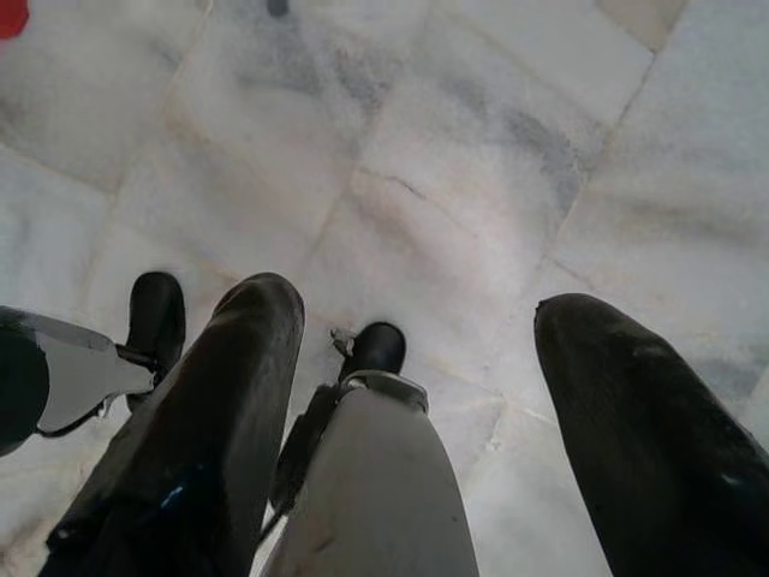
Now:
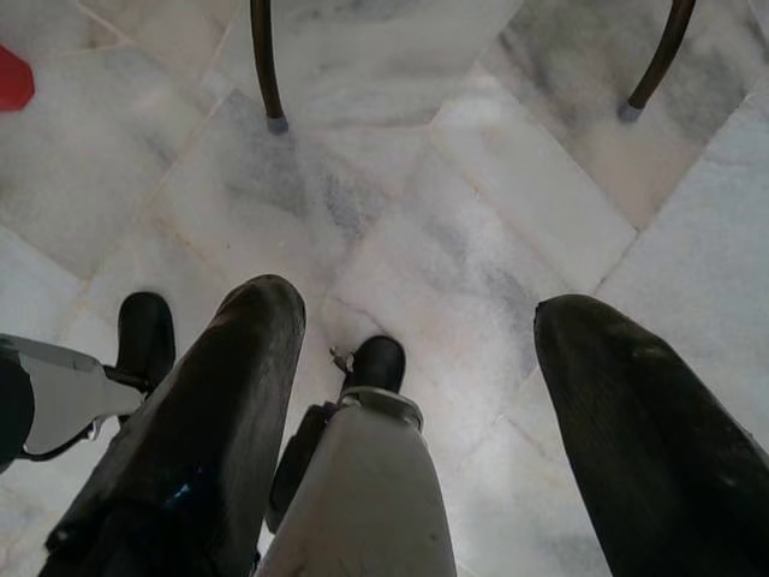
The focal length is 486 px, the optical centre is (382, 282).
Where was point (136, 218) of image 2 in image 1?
[152, 124]
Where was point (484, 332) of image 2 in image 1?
[516, 179]
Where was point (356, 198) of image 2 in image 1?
[367, 68]
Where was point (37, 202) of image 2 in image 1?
[51, 125]
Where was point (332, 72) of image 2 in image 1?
out of view
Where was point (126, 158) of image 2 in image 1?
[132, 66]
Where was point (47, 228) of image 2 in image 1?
[66, 150]
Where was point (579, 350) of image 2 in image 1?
on the gripper
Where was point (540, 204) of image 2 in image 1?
[551, 44]
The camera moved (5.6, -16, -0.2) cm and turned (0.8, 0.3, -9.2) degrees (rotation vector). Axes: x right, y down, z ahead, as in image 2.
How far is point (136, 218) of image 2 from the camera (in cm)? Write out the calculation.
Same point in image 1: (152, 124)
Lens distortion: small
Corrected for the turn = (152, 124) rotated by (-0.8, -0.3, 9.2) degrees = (178, 96)
Disparity in y = 96 - 218 = -122 px
Pixels from centre = 96 - 282 = -186 px
Depth = (focal length * move down - pixels from centre * move ahead) / disparity = (486 * (-16) - (-186) * (-0.2)) / (-122) = (-7776 - 37.2) / (-122) = -7813.2 / (-122) = 64.0 cm
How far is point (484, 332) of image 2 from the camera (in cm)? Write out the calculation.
Same point in image 1: (516, 179)
Lens distortion: small
Corrected for the turn = (516, 179) rotated by (-0.8, -0.3, 9.2) degrees = (527, 209)
Disparity in y = 209 - 332 = -123 px
Pixels from centre = 209 - 282 = -73 px
Depth = (focal length * move down - pixels from centre * move ahead) / disparity = (486 * (-16) - (-73) * (-0.2)) / (-123) = (-7776 - 14.6) / (-123) = -7790.6 / (-123) = 63.3 cm
